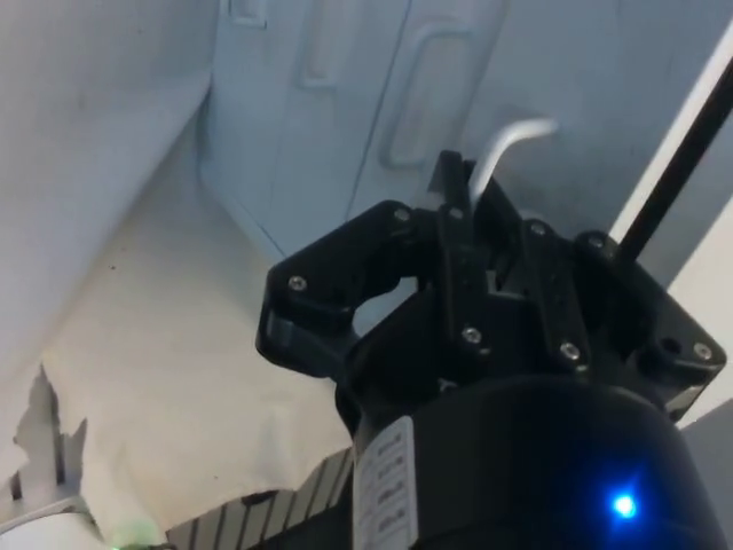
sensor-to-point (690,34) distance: 0.208 m
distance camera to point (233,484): 0.885 m
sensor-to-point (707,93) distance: 0.211 m
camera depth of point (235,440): 0.818 m
